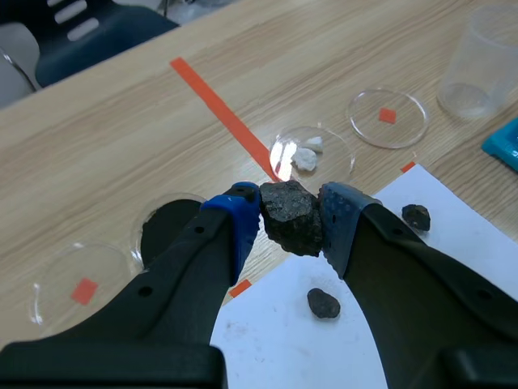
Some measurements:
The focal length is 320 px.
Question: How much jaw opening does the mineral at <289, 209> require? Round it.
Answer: 1 in.

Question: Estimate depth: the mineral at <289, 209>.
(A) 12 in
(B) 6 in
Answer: B

